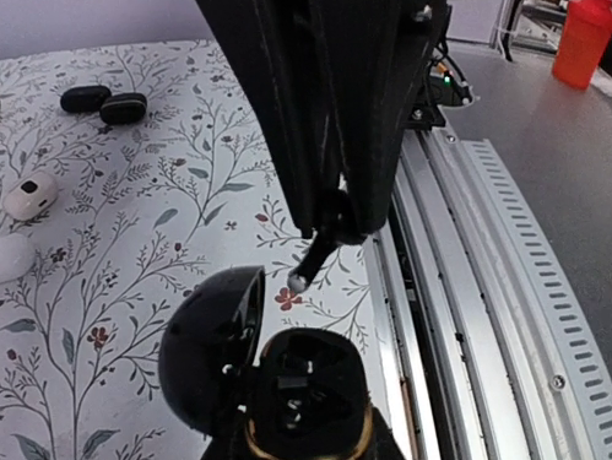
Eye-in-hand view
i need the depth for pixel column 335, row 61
8.5 cm
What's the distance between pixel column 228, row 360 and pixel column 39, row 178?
33.5 cm
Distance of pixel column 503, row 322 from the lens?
27.1 cm
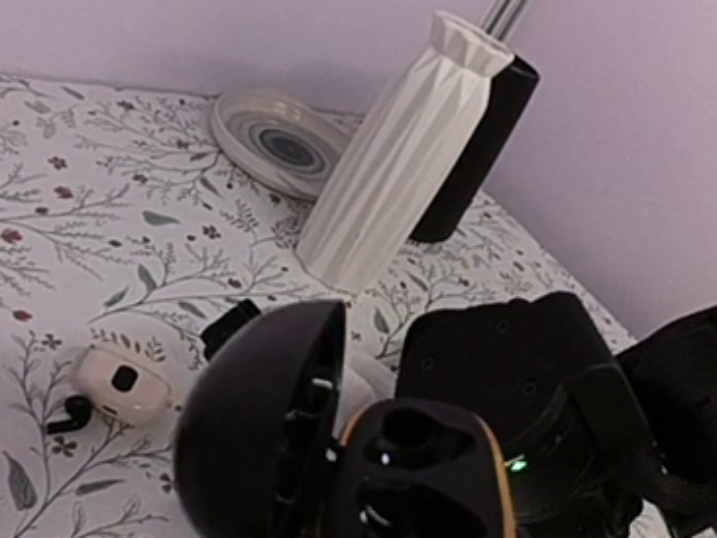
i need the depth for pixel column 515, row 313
21.4 cm
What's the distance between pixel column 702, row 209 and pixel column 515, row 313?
67.8 cm
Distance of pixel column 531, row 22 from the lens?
91.8 cm
